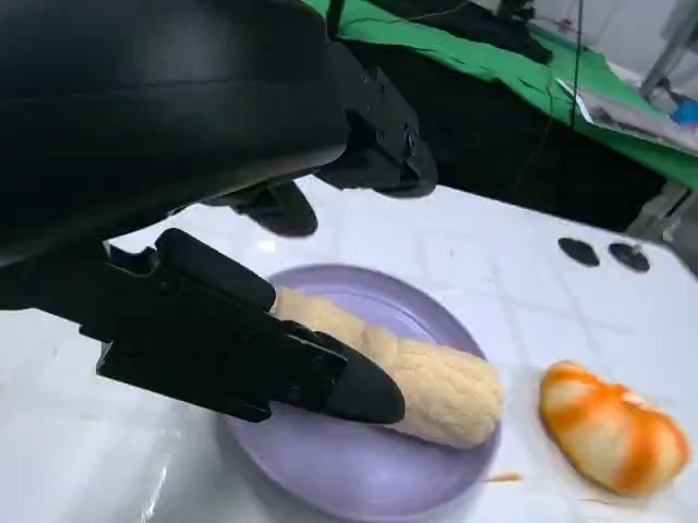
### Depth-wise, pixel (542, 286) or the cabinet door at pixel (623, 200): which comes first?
This photo doesn't show any cabinet door.

### Is distance camera to pixel (549, 266) smaller than 65 centimetres?
Yes.

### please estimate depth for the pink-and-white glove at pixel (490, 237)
This image doesn't seem to have a pink-and-white glove in it.

### Order the plate at pixel (349, 470) and pixel (200, 229) by distance to the camera: which is closest?
The plate at pixel (349, 470).

### Find the real distance, not the image one, between pixel (445, 158) and pixel (321, 472).
66.2 centimetres.

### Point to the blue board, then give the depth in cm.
I can't spot any blue board.

